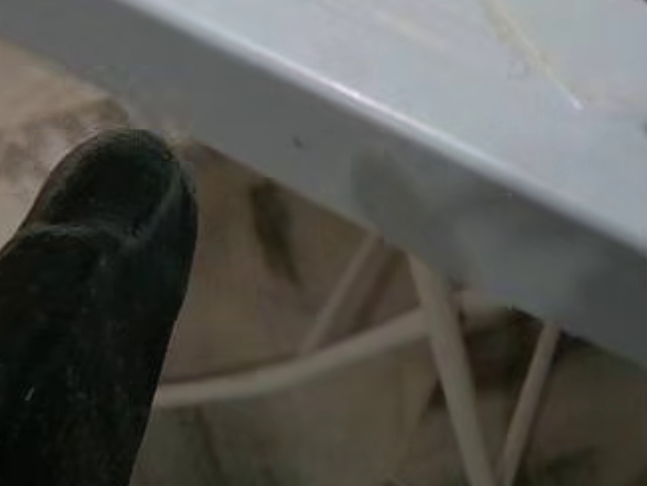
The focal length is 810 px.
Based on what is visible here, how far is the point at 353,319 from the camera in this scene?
92.0 centimetres

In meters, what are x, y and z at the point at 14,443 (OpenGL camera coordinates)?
(-0.022, -0.014, -0.061)

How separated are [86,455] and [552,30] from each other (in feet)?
0.583

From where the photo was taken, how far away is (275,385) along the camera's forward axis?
2.860ft

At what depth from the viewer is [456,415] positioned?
66.6cm

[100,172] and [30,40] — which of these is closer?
[100,172]

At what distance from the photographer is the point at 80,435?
7.0cm

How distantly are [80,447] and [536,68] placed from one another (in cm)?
16.2

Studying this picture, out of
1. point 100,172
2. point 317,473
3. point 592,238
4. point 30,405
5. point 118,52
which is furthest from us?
point 317,473

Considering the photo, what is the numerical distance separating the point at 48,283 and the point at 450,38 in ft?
0.509

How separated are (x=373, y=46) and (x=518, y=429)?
2.293 ft

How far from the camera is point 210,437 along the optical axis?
864 millimetres

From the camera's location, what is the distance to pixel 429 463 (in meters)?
0.868

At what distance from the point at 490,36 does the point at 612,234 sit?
0.064 m

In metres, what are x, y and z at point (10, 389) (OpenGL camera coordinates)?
(-0.022, -0.010, -0.061)

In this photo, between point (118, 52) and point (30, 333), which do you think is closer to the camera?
point (30, 333)

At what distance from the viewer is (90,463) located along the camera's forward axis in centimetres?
7.3

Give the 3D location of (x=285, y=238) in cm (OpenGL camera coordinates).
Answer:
(-4.4, 0.7, -95.7)

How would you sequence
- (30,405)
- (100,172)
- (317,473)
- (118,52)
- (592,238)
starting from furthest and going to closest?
(317,473) > (118,52) > (592,238) > (100,172) > (30,405)

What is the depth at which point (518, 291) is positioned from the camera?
0.199 meters

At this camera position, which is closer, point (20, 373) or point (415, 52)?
point (20, 373)

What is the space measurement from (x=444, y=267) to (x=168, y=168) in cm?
12.3

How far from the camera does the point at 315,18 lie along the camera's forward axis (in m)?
0.199
